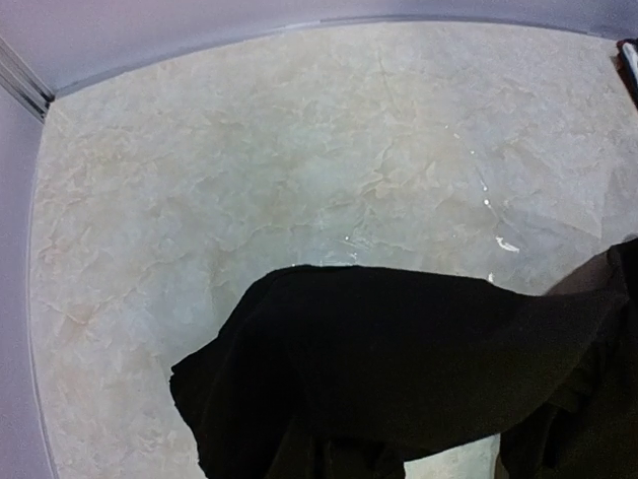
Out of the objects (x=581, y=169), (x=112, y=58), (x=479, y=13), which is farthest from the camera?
(x=479, y=13)

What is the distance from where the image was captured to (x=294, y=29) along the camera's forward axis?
1.181 feet

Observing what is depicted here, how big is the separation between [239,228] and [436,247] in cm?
17.4

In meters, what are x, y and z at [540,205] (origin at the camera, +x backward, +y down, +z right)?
(-0.305, -0.034, 0.227)

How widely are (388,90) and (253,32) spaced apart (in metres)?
0.18

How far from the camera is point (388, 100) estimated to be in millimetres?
332

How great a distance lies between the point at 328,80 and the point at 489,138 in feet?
0.59

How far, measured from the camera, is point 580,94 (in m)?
0.35

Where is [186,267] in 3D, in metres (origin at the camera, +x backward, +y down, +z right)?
(-0.288, 0.025, -0.117)

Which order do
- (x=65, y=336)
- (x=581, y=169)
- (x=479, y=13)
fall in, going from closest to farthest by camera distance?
(x=65, y=336)
(x=581, y=169)
(x=479, y=13)

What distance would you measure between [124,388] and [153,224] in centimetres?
15.5

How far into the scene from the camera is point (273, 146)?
318mm

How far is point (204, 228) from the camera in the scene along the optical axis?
0.974ft

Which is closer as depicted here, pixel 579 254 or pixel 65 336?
pixel 65 336

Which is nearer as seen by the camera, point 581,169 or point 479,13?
point 581,169

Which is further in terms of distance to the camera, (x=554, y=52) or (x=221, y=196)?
(x=554, y=52)

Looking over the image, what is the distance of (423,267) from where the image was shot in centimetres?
28.9

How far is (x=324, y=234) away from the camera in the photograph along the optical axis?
0.970 feet

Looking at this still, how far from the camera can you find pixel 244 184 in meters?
0.31

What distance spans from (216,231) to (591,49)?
61.3cm

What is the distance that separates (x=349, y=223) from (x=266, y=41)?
0.24 m

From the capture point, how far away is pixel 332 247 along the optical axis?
29.3 centimetres

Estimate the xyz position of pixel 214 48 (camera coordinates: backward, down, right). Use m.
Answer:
(-0.354, -0.226, -0.124)
